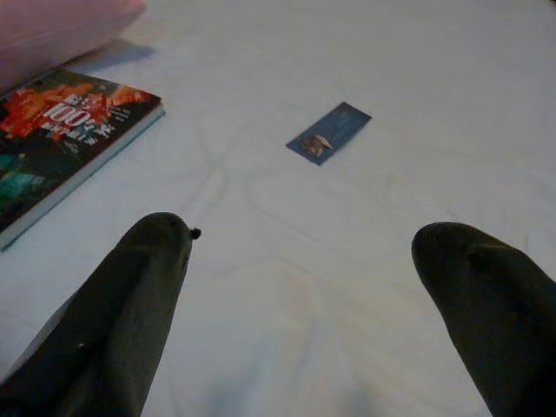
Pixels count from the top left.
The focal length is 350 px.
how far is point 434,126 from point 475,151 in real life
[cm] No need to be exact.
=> Roughly 5 centimeters in a straight line.
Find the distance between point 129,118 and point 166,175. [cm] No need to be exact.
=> Roughly 8 centimeters in a straight line.
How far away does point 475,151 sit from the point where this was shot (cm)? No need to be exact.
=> Depth: 39 centimeters.
